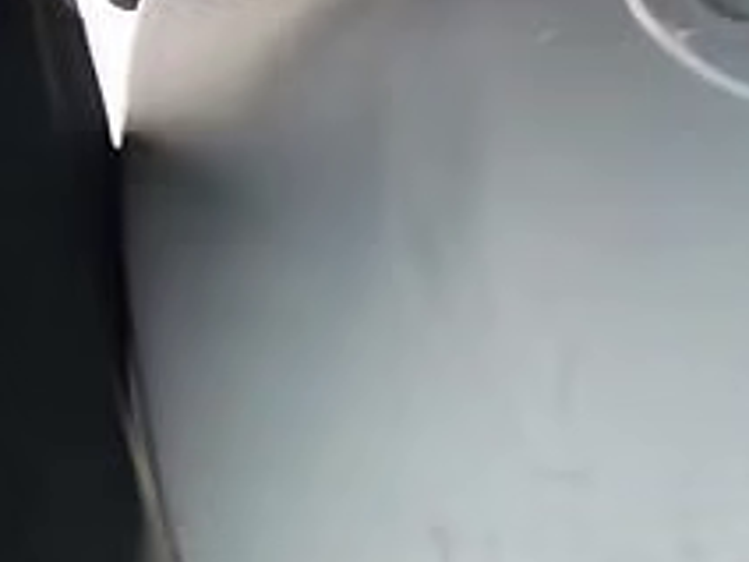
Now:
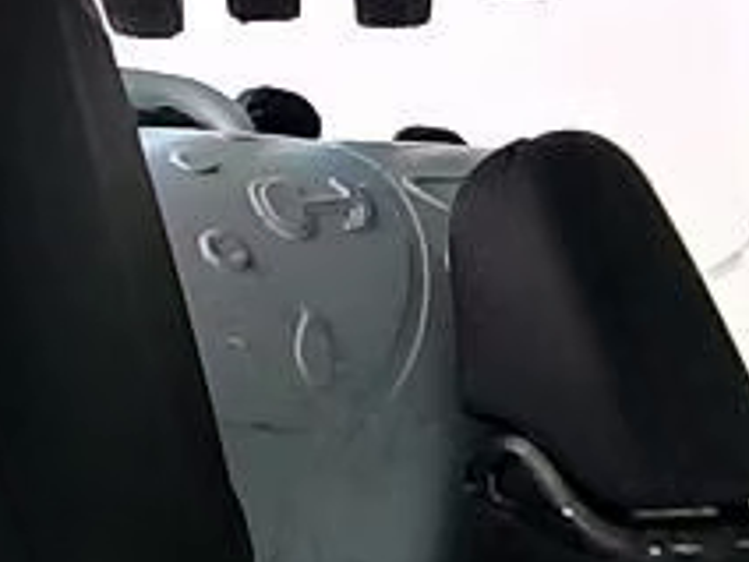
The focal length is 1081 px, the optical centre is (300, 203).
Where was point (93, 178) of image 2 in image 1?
on the gripper
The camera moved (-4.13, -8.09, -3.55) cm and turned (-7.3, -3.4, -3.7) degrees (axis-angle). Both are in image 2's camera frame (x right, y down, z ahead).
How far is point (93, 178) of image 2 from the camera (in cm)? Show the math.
Same point in image 1: it moves with the camera, so can't triangulate
Depth by eye ~ 6.2 cm
